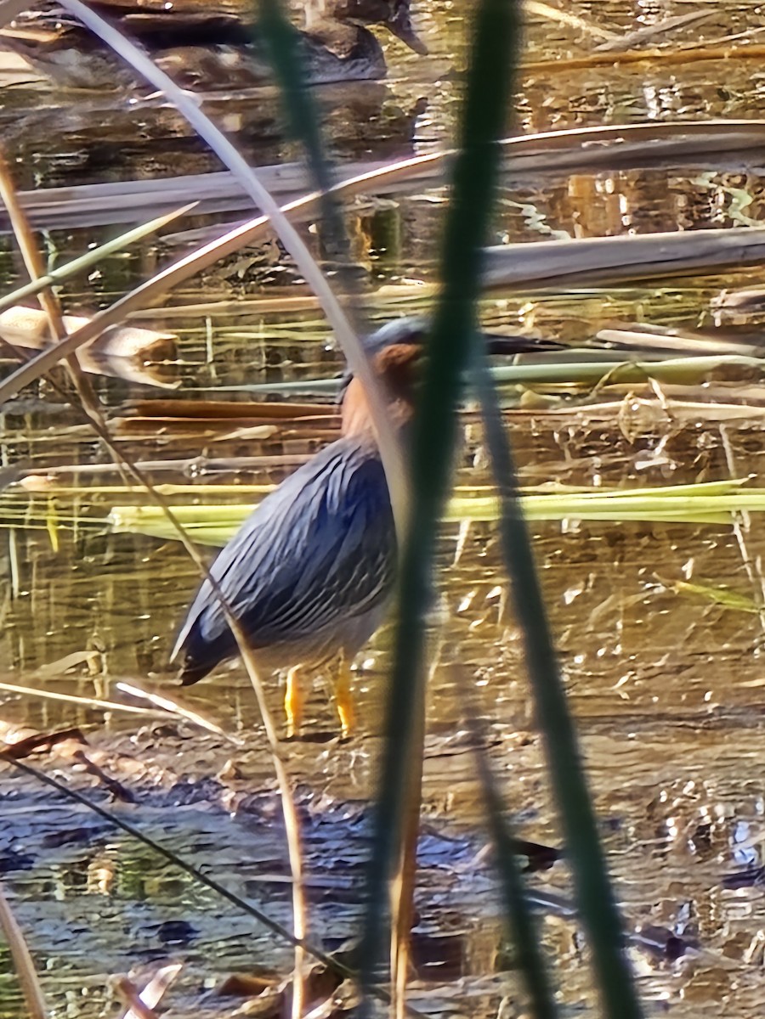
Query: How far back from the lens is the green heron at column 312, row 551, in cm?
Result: 109.9
